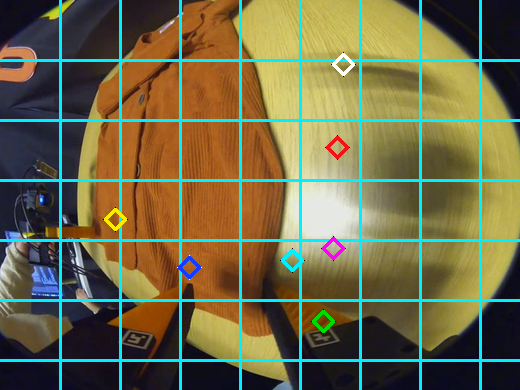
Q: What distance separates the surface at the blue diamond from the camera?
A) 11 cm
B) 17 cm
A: B
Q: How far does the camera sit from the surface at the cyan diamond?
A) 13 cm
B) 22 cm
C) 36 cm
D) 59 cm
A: A
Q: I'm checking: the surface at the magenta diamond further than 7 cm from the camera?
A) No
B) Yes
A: B
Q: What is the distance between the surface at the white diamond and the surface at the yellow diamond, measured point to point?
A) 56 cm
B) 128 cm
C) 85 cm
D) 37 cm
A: D
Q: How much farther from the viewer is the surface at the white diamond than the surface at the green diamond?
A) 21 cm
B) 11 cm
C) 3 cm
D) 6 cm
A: C
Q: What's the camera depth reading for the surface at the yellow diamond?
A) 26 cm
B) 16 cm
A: A
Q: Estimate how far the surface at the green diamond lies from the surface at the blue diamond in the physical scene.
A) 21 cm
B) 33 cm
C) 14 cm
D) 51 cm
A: C
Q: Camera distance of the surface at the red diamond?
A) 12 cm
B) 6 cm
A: A
